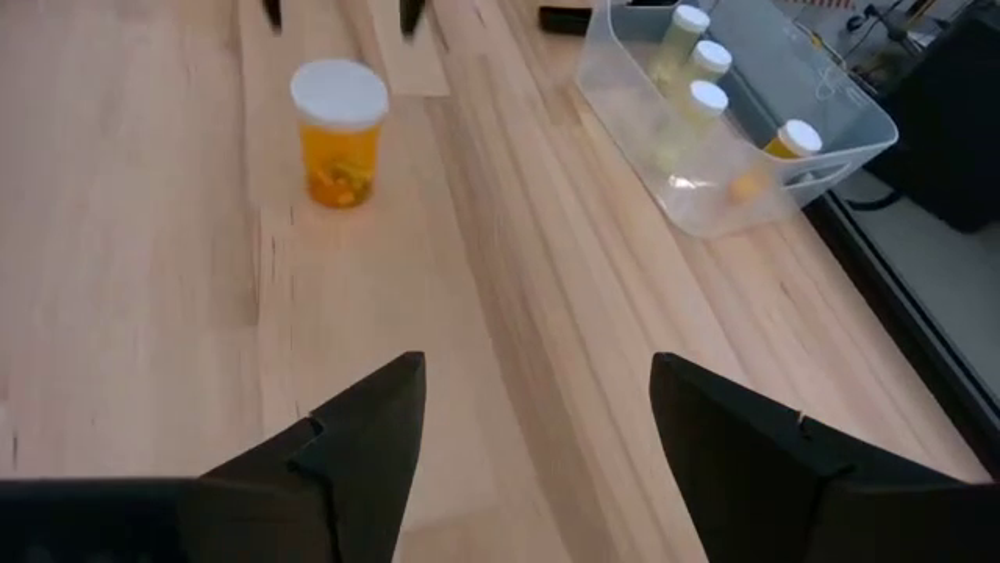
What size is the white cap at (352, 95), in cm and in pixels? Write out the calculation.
Actual span ≈ 4.4 cm
Edge pixels: (292, 95), (388, 95)
Span in the image = 388 − 292 = 96 px
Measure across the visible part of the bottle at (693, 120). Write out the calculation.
Actual span ≈ 6.3 cm
Edge pixels: (663, 172), (714, 85)
Span in the image = √((714 − 663)² + (172 − 85)²) = 101 px
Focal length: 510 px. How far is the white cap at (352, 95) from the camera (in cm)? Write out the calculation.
Depth = focal length × actual span / span in the image = 510 × 4.4 / 96 = 23.4 cm
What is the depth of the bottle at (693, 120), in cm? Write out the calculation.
Depth = focal length × actual span / span in the image = 510 × 6.3 / 101 = 31.8 cm
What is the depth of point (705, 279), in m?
0.327
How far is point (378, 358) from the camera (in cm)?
24.6
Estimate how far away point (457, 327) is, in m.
0.265
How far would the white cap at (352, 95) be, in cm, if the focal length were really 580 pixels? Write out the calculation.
Depth = focal length × actual span / span in the image = 580 × 4.4 / 96 = 26.6 cm
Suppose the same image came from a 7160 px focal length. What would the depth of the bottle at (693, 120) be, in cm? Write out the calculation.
Depth = focal length × actual span / span in the image = 7160 × 6.3 / 101 = 446.6 cm
